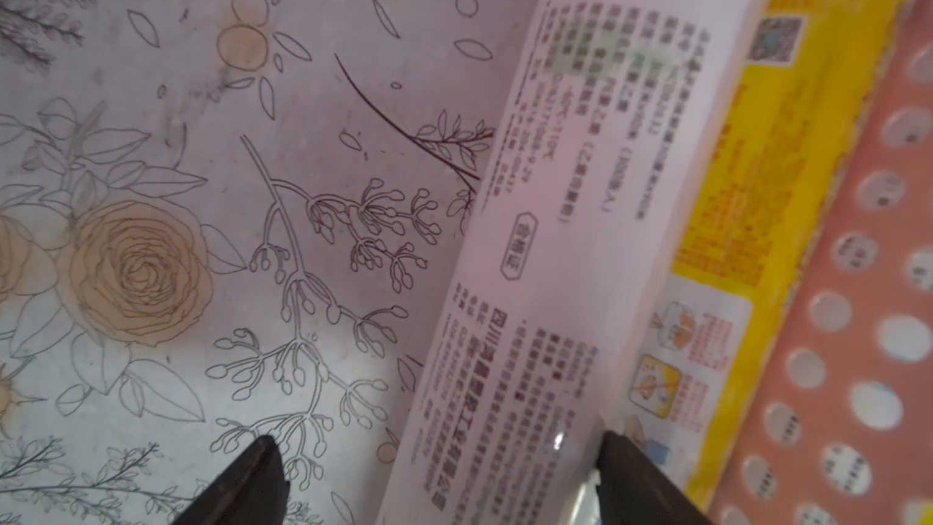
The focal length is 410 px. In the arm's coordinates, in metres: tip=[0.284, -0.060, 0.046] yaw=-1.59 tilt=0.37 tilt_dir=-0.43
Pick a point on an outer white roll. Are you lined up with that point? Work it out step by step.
Outer white roll: at (540, 216)
Where the gripper would land: (447, 446)
Error right in the image: about 0.018 m
Error up in the image: about 0.051 m
Image right, in the arm's axes = (cos(yaw), sin(yaw)) = (cos(-1.59), sin(-1.59)) = (-0.019, -1.000)
Image up, in the arm's axes = (-sin(yaw), cos(yaw)) = (1.000, -0.019)
Move = error right * image right + error up * image up = 0.018 * (-0.019, -1.000) + 0.051 * (1.000, -0.019) = (0.051, -0.019) m
Goal = tip + move = (0.284, -0.060) + (0.051, -0.019) = (0.335, -0.079) m
Distance to move = sqrt(0.051^2 + (-0.019)^2) = 0.054 m
Lined up (within 0.02 m)? 0.054 >= 0.02, so no
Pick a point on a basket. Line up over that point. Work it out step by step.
Basket: at (907, 228)
Where the gripper would land: (447, 446)
Error right in the image: about 0.092 m
Error up in the image: about 0.048 m
Image right, in the arm's axes = (cos(yaw), sin(yaw)) = (cos(-1.59), sin(-1.59)) = (-0.019, -1.000)
Image up, in the arm's axes = (-sin(yaw), cos(yaw)) = (1.000, -0.019)
Move = error right * image right + error up * image up = 0.092 * (-0.019, -1.000) + 0.048 * (1.000, -0.019) = (0.046, -0.093) m
Goal = tip + move = (0.284, -0.060) + (0.046, -0.093) = (0.330, -0.153) m
Distance to move = sqrt(0.046^2 + (-0.093)^2) = 0.104 m
Lined up before moving (within 0.02 m)? 0.104 >= 0.02, so no
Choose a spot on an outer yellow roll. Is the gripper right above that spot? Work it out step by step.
Outer yellow roll: at (795, 122)
Where the gripper would land: (447, 446)
Error right in the image: about 0.078 m
Error up in the image: about 0.069 m
Image right, in the arm's axes = (cos(yaw), sin(yaw)) = (cos(-1.59), sin(-1.59)) = (-0.019, -1.000)
Image up, in the arm's axes = (-sin(yaw), cos(yaw)) = (1.000, -0.019)
Move = error right * image right + error up * image up = 0.078 * (-0.019, -1.000) + 0.069 * (1.000, -0.019) = (0.068, -0.079) m
Goal = tip + move = (0.284, -0.060) + (0.068, -0.079) = (0.352, -0.139) m
Distance to move = sqrt(0.068^2 + (-0.079)^2) = 0.104 m
Lined up (within 0.02 m)? 0.104 >= 0.02, so no
